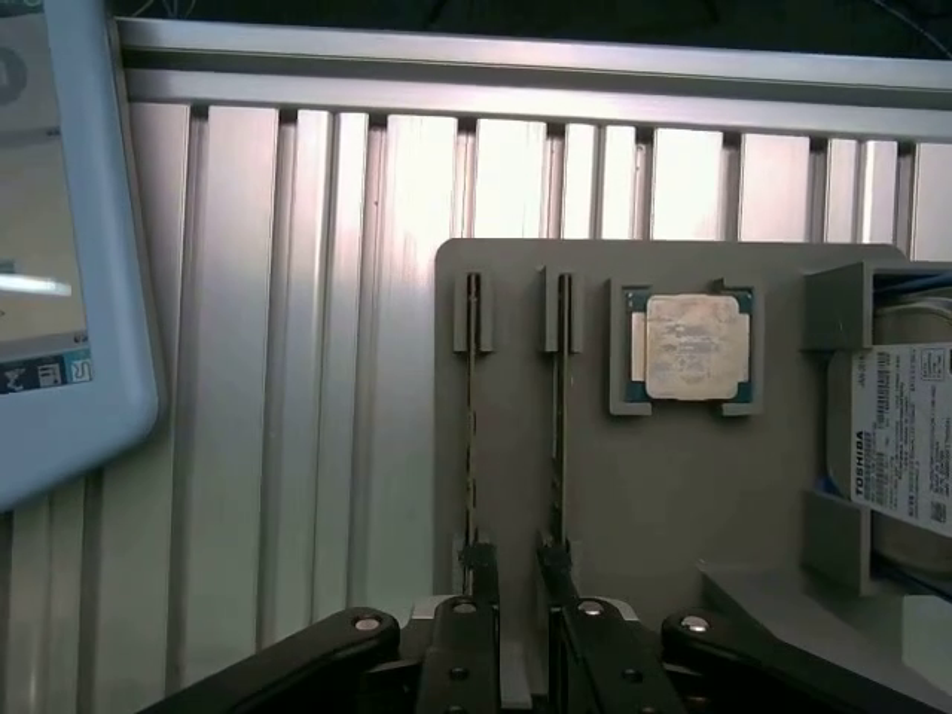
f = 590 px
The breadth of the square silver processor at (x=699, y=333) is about 4.3 centimetres.
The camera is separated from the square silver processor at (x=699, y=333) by 24.0 centimetres.
